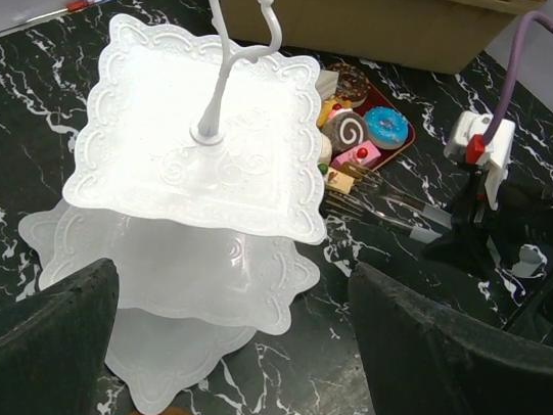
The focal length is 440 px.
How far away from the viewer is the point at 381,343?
11.6 centimetres

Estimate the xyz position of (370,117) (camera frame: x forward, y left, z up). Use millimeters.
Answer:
(608, -125, 121)

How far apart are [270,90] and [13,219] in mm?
341

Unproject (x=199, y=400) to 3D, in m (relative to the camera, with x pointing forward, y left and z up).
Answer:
(0.440, 0.078, -0.196)

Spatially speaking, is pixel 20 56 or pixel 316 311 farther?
pixel 20 56

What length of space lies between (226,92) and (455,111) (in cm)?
55.5

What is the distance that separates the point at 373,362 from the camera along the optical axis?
0.402 ft

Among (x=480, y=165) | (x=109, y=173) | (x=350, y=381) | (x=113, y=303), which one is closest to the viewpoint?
(x=113, y=303)

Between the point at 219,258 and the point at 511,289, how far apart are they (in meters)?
0.441

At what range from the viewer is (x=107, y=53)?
0.893 feet

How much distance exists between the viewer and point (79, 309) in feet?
0.361

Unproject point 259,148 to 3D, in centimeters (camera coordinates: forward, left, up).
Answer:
(28.4, 1.2, 3.7)

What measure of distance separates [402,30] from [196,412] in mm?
582

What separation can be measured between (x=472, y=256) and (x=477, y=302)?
0.156 m

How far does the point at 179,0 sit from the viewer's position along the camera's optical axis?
684mm

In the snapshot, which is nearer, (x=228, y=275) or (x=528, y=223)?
(x=228, y=275)

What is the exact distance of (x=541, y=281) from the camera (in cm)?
63.5

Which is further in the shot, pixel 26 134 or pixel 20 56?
pixel 20 56

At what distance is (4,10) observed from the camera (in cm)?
57.1

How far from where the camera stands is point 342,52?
2.342 feet

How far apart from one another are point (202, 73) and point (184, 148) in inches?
2.50

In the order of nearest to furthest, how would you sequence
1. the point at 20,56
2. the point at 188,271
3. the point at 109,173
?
the point at 109,173, the point at 188,271, the point at 20,56

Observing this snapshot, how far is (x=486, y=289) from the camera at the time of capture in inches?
23.71
